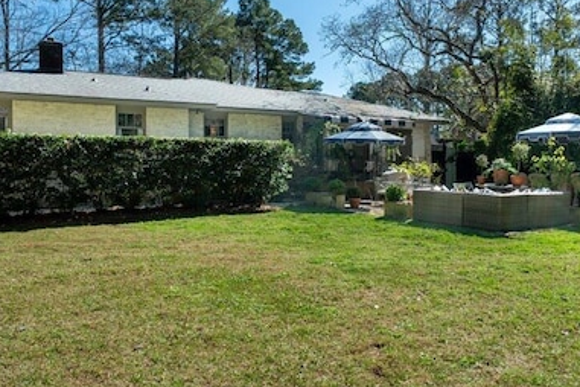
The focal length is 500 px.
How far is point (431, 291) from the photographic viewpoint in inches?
202

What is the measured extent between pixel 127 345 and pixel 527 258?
17.0ft

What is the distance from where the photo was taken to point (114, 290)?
5476 mm

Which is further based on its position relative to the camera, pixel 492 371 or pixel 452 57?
pixel 452 57

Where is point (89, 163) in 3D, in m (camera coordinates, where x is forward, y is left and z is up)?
(11.01, 4.33, 0.66)

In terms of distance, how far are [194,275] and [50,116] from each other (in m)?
9.97

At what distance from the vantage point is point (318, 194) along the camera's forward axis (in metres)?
13.9

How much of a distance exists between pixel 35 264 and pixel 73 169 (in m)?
4.55

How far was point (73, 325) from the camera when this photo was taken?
4423 millimetres

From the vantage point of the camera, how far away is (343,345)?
3.87 metres

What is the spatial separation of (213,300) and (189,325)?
0.66m

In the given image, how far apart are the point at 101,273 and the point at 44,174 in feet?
18.0

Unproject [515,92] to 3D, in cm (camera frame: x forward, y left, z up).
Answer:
(1805, -842, 379)

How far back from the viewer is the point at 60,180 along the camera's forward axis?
1090cm

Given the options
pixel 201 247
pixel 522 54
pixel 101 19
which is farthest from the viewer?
pixel 101 19

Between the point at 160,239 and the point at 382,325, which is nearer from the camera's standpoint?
the point at 382,325

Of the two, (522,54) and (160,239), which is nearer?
(160,239)

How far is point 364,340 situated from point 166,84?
15289 millimetres

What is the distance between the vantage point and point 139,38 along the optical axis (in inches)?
1164

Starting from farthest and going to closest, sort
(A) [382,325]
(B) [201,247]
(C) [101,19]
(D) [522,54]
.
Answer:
(C) [101,19] → (D) [522,54] → (B) [201,247] → (A) [382,325]

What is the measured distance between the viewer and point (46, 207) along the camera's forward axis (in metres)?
11.1

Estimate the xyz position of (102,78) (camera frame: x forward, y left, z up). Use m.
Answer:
(17.04, 6.34, 3.93)

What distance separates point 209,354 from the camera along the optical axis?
147 inches
